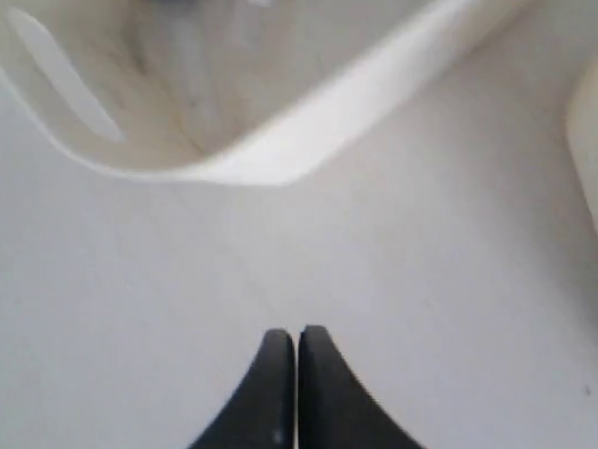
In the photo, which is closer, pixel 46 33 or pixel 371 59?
pixel 371 59

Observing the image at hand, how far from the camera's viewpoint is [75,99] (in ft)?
0.727

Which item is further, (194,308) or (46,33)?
(194,308)

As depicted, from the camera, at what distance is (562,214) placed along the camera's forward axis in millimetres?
282

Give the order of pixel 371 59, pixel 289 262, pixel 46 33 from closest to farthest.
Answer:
pixel 371 59 → pixel 46 33 → pixel 289 262

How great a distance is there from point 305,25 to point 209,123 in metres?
0.078

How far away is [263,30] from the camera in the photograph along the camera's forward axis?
32.3 cm

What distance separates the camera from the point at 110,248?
34.0 centimetres

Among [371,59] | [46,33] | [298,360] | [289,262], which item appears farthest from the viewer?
[289,262]

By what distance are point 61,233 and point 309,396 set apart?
297 mm

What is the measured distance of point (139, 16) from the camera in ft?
1.099

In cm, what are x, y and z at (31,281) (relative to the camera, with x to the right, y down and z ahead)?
(-16.7, 3.5, 35.0)

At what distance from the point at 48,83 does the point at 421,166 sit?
184 mm

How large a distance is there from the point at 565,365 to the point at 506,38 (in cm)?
16.8

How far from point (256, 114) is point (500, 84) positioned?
0.133 metres

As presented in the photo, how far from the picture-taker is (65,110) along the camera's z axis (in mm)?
207

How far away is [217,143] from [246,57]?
0.173ft

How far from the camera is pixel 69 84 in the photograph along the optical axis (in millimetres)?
227

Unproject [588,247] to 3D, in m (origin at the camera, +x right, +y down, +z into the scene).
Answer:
(0.142, 0.011, 0.278)

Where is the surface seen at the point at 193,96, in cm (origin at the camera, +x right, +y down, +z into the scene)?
(-6.2, -7.6, 33.0)

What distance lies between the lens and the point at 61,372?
1.119 ft

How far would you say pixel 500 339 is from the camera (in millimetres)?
285
